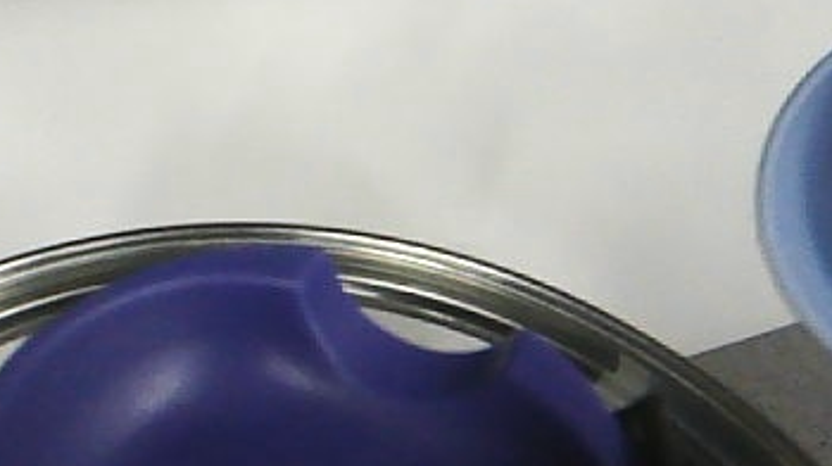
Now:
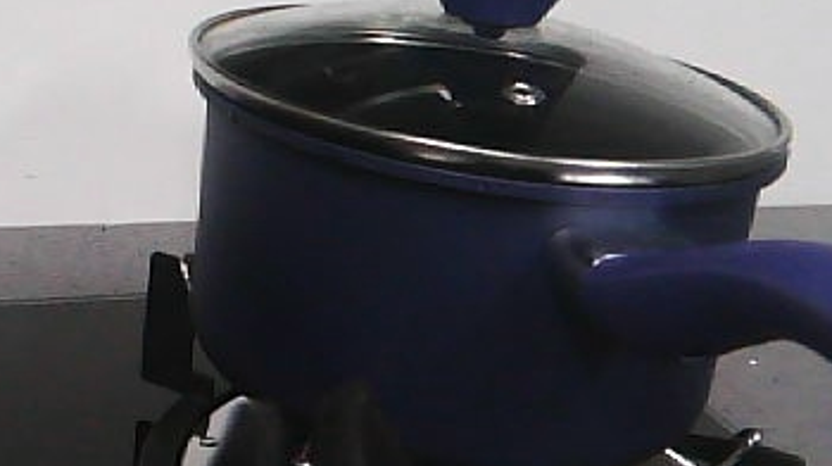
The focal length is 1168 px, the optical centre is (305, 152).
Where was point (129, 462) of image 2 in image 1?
out of view
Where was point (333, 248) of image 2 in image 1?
out of view
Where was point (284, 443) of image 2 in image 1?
on the gripper
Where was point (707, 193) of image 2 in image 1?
out of view
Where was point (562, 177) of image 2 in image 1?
out of view
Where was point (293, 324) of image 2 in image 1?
out of view
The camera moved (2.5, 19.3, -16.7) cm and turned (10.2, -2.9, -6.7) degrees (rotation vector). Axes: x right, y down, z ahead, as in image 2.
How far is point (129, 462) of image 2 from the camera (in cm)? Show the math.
In image 1: out of view, so can't triangulate
Depth ≈ 39.5 cm
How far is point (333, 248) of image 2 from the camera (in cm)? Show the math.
In image 1: out of view, so can't triangulate
Depth ≈ 28.6 cm
